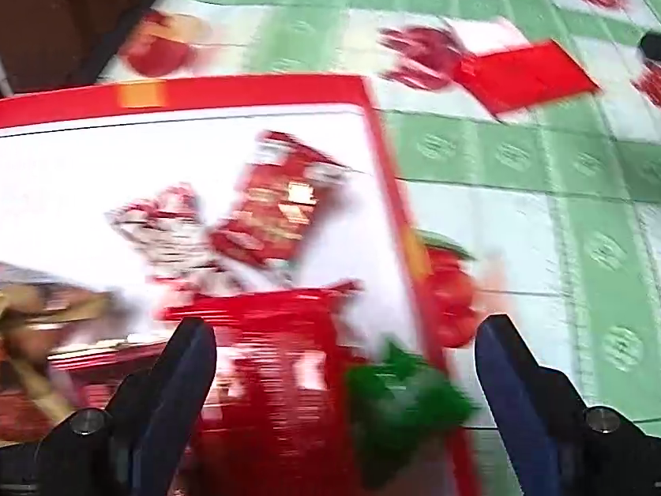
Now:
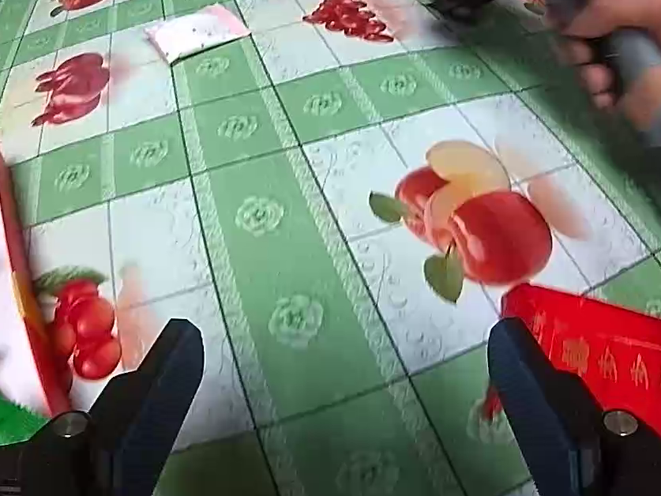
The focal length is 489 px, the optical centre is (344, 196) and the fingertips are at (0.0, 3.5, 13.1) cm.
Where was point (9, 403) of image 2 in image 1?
[402, 353]
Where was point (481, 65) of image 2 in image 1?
out of view
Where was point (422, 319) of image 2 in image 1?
out of view
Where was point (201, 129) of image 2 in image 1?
[558, 154]
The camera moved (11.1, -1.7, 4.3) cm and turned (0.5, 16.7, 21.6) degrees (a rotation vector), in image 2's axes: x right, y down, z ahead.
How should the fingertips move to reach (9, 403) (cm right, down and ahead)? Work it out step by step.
In image 1: (402, 353)
Lens distortion: too large to triangulate
Depth by eye ≈ 12.7 cm
Right of the camera ≈ -11.5 cm
Down from the camera ≈ 7.1 cm
From the fingertips = (right, down, depth) − fingertips = (-11.5, 7.1, 12.7) − (0.0, 3.5, 13.1) = (-11.5, 3.6, -0.4) cm
Would the fingertips close on that exact spot? no
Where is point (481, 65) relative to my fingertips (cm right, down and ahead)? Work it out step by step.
In image 1: out of view, so can't triangulate
Depth by eye ≈ 31.0 cm
Right of the camera ≈ 9.2 cm
Down from the camera ≈ -8.7 cm
From the fingertips = (right, down, depth) − fingertips = (9.2, -8.7, 31.0) − (0.0, 3.5, 13.1) = (9.2, -12.2, 17.9) cm
Would the fingertips close on that exact spot? no
